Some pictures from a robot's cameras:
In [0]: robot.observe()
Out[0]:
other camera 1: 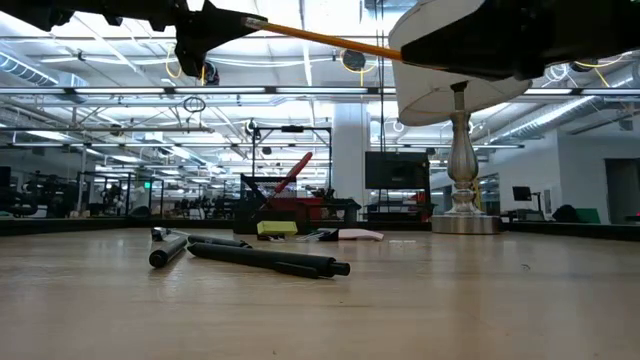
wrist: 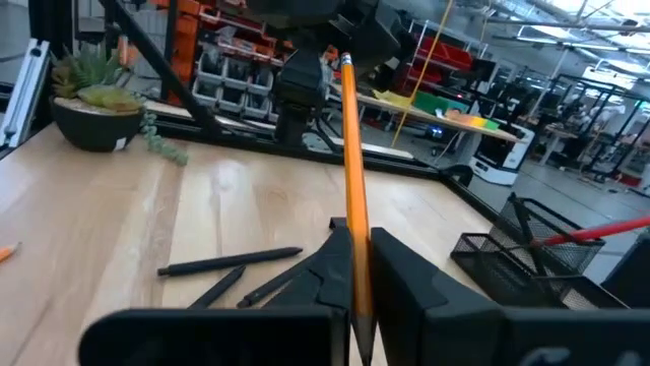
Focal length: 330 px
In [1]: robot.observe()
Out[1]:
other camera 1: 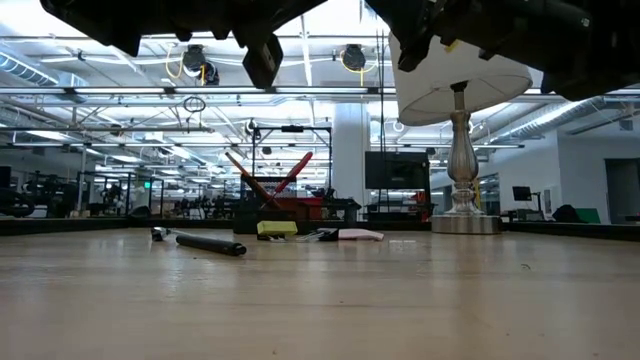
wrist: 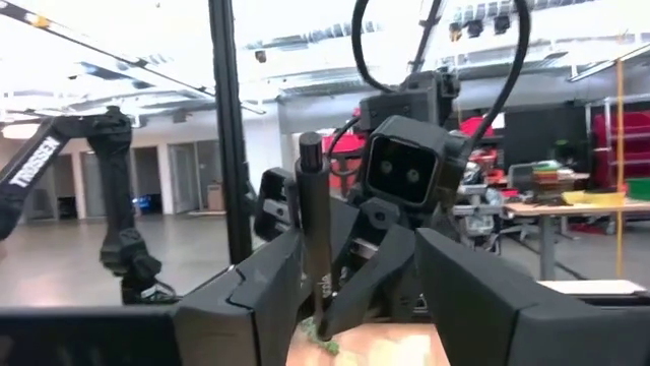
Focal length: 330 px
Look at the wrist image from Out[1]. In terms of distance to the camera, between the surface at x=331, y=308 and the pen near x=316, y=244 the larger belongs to the surface at x=331, y=308.
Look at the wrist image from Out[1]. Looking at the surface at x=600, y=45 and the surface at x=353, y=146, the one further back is the surface at x=600, y=45.
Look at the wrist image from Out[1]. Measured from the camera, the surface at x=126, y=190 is 67.6 centimetres away.
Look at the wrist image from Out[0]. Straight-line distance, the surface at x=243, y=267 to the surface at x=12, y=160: 29.5 centimetres.
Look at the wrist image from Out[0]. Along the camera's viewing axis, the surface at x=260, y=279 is 30.9 centimetres out.
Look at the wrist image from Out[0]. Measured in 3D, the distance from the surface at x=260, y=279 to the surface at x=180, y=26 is 236.1 centimetres.
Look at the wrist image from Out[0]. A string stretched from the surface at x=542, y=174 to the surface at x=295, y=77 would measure 578.9 centimetres.
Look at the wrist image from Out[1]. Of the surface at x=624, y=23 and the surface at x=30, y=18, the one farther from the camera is the surface at x=624, y=23.
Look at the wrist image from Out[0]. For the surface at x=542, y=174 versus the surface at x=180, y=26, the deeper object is the surface at x=542, y=174.
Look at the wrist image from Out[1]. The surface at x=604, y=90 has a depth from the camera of 437.1 centimetres.
